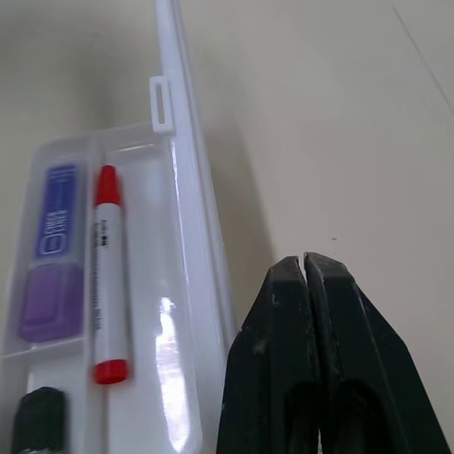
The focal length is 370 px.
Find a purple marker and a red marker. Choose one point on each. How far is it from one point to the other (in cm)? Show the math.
Purple marker: at (51, 316), depth: about 17.5 cm
Red marker: at (111, 352), depth: about 16.9 cm
Difference across the image: about 3.4 cm
Depth difference = 17.5 - 16.9 = 0.6 cm
Total distance = sqrt(difference across the image^2 + depth difference^2) = sqrt(3.4^2 + 0.6^2) = 3.5 cm
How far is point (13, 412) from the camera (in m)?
0.166
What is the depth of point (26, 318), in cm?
17.5
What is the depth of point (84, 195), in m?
0.217
